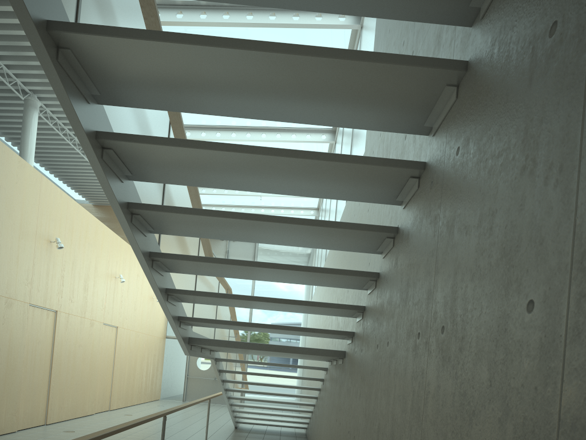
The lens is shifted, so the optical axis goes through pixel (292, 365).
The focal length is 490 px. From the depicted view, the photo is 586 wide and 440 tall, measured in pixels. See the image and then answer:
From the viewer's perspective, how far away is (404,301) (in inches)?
95.1

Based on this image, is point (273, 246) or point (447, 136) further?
point (273, 246)

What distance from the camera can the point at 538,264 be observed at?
1.12 metres

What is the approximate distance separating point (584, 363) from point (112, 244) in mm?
11362

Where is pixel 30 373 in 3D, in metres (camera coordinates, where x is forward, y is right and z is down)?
(7.96, -4.30, 0.12)

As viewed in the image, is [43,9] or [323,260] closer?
[43,9]

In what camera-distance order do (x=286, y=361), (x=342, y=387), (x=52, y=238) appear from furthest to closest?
(x=286, y=361), (x=52, y=238), (x=342, y=387)

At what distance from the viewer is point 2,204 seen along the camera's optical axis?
6.76 m

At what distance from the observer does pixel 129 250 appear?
12049mm

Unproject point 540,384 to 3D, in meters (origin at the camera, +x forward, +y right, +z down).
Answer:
(1.06, 0.54, 0.04)

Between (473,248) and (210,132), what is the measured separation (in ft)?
31.1

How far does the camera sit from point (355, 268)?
4523 mm

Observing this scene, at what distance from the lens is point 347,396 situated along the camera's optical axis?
425 cm

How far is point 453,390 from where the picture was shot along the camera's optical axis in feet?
5.25

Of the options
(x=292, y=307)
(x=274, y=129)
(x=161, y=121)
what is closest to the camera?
(x=161, y=121)

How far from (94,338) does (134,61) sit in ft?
30.5

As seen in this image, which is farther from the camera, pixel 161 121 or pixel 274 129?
pixel 274 129

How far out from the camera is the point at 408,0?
5.41 feet

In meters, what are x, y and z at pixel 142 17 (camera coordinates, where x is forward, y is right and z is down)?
(2.74, -0.85, -1.96)

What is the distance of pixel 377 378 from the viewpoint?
2.93 meters

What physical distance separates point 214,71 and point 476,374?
59.5 inches

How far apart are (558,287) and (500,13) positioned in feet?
3.35

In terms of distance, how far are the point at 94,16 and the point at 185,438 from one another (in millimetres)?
7049
